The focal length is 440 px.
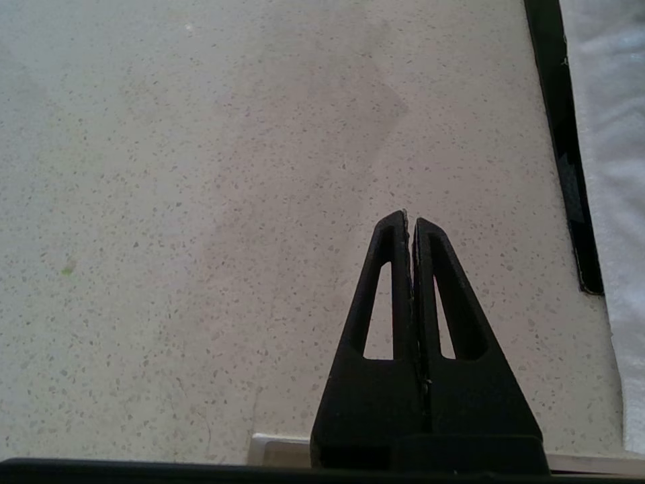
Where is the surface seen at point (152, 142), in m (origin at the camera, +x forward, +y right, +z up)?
(0.365, -0.135, 0.080)

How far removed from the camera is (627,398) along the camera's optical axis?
0.241 m

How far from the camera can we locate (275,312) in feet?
0.927

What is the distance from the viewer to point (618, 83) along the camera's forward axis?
33.3cm

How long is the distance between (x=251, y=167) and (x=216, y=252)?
7.4 centimetres

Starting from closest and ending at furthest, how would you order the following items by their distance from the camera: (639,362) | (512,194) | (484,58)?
1. (639,362)
2. (512,194)
3. (484,58)

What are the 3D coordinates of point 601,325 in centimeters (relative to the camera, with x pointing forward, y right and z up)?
(25.5, 17.4, -5.2)

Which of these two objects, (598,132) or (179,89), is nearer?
(598,132)

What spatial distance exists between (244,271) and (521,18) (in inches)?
13.71

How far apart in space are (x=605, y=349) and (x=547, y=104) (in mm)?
202

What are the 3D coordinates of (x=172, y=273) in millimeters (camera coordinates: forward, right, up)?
(304, -100, -21)

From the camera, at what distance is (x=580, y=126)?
324mm

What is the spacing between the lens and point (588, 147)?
1.031 ft

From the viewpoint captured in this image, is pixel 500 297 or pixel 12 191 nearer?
pixel 500 297

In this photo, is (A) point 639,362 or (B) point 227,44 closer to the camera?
(A) point 639,362

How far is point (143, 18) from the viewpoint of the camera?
44.8 centimetres

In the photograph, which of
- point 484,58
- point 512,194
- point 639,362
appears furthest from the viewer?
point 484,58

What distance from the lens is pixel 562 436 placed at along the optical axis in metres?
0.231

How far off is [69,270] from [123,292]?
1.78 inches

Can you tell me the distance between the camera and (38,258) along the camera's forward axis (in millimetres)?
322

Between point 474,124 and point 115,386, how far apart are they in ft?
1.028

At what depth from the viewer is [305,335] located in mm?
273
